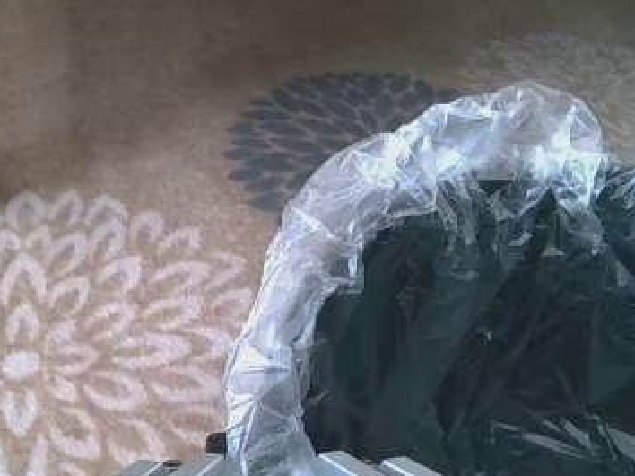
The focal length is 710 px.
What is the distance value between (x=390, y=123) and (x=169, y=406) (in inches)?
19.27

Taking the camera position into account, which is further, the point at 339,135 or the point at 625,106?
the point at 625,106

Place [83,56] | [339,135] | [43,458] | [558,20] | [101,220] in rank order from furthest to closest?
[558,20] → [83,56] → [339,135] → [101,220] → [43,458]

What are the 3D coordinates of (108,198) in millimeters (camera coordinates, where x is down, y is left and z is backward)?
(-42, 221, -731)

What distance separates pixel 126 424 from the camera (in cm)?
53.8

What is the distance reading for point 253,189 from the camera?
2.542 feet

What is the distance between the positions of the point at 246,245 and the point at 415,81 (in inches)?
15.89

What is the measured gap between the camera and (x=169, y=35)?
100.3 cm

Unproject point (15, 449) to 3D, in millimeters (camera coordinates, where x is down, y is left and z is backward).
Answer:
(161, 230, -506)

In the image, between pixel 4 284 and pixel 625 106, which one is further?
pixel 625 106

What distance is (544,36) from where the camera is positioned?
1136mm

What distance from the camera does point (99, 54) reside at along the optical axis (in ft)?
3.081

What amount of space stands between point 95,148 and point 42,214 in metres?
0.124

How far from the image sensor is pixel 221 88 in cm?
91.7

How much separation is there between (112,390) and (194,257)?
0.564ft

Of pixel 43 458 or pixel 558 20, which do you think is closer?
pixel 43 458

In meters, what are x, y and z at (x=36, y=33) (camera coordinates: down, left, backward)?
(-0.286, 0.391, -0.962)

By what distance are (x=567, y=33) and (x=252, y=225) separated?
0.677 m

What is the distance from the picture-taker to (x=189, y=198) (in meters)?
0.750

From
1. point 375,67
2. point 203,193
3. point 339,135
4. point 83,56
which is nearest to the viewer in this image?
point 203,193

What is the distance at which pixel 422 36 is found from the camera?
1.087 m

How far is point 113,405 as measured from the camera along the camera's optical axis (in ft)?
1.805

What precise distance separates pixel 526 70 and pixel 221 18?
0.440 m
